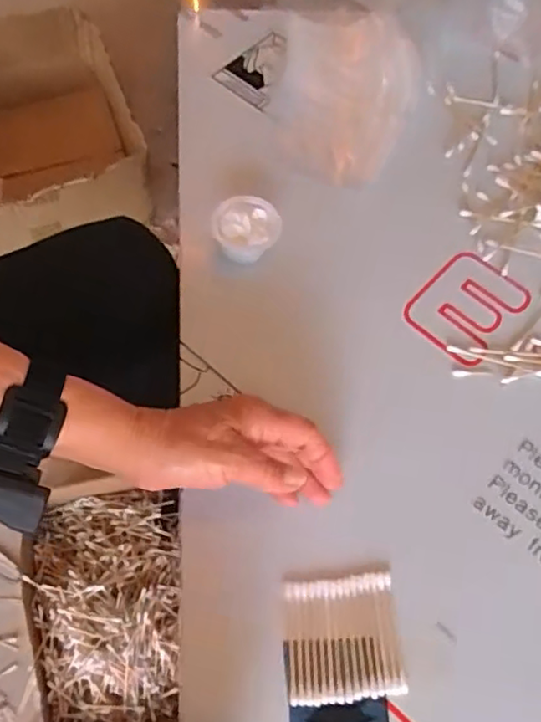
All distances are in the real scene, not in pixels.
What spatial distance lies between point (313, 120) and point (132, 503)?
53.3 centimetres

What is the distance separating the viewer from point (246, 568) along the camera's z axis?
41.9cm

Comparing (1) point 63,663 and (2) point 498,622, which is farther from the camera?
(1) point 63,663

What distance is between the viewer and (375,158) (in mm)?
574

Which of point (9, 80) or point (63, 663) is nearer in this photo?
point (63, 663)

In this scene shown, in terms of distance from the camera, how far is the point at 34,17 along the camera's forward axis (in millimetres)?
1082

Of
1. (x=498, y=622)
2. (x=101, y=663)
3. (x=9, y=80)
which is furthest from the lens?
(x=9, y=80)

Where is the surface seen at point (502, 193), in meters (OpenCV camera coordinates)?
(0.185, -0.138, 0.581)

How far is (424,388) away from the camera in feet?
1.594

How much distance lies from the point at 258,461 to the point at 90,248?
23.1 cm

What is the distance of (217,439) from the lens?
350 millimetres

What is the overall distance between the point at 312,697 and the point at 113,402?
21.4 cm

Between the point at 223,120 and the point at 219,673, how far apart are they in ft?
1.538

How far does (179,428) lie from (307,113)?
1.186ft

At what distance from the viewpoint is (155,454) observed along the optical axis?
0.342 metres

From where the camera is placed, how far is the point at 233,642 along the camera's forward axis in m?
0.408

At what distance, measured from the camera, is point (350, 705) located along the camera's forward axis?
0.378m

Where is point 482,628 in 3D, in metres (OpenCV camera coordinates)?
(0.126, 0.172, 0.412)

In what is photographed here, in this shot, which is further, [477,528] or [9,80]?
[9,80]

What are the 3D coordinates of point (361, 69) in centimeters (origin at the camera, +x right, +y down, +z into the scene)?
(6.9, -25.8, 59.4)

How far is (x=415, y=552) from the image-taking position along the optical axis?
42.9 cm

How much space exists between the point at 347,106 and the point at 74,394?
39.4 centimetres

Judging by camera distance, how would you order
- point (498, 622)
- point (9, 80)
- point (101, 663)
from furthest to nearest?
point (9, 80), point (101, 663), point (498, 622)
